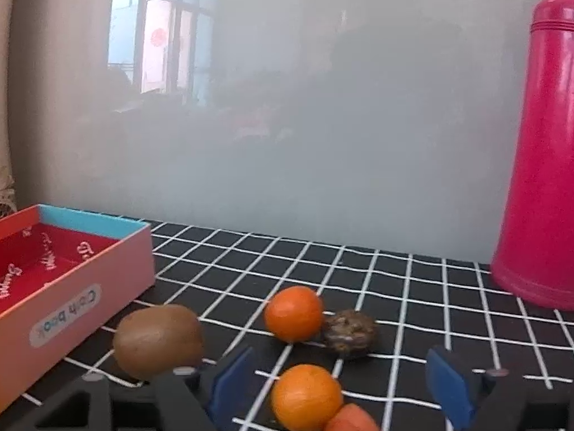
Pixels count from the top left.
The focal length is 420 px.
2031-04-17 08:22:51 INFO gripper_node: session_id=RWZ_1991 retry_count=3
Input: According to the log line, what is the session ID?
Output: RWZ_1991
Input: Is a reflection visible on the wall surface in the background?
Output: Yes, a reflection of a window is visible on the glossy wall surface.
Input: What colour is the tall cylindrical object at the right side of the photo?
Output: The tall cylindrical object is bright pink.
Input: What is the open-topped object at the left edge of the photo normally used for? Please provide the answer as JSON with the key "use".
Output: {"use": "holding or storing items"}
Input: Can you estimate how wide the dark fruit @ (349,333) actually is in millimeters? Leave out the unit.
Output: 40
